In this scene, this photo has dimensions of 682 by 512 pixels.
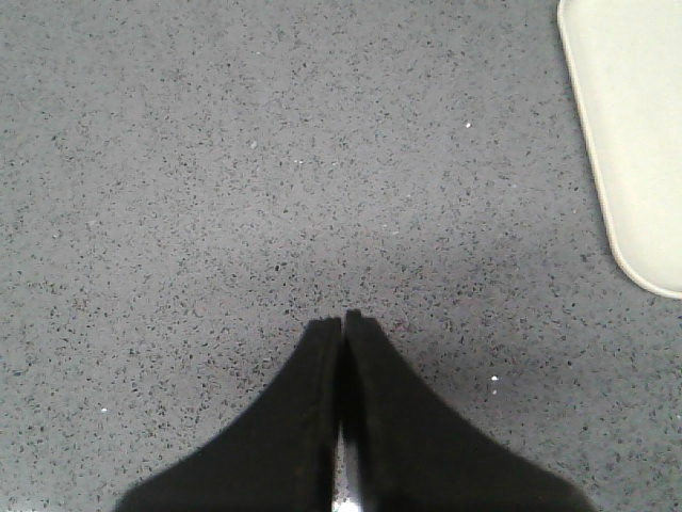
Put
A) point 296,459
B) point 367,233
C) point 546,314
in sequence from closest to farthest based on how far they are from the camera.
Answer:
point 296,459 < point 546,314 < point 367,233

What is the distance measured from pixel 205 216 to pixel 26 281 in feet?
0.413

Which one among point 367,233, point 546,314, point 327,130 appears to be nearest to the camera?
point 546,314

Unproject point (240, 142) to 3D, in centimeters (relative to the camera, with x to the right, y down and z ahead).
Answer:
(-7.0, -6.2, 36.1)

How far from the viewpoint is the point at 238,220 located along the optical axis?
1.124ft

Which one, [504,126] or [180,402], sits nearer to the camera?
[180,402]

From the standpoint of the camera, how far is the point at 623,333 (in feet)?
0.949

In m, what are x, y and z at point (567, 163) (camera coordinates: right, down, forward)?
(0.139, -0.042, 0.324)

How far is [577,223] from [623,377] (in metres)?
0.089

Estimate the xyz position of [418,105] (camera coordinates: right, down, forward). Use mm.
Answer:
(51, -85, 352)

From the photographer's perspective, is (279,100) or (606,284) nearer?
(606,284)

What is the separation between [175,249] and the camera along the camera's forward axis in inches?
13.47

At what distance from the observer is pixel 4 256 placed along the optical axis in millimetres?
357

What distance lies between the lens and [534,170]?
326 mm

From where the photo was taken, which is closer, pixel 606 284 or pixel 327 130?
pixel 606 284

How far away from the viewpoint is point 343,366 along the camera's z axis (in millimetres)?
110

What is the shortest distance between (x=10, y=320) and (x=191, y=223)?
13.1 cm

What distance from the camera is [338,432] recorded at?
0.351ft

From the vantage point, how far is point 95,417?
31.4 centimetres

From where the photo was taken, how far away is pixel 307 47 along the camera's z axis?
14.94 inches

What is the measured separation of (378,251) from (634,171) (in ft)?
0.527

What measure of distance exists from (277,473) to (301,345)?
0.043 meters

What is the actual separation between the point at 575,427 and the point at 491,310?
7.2 centimetres
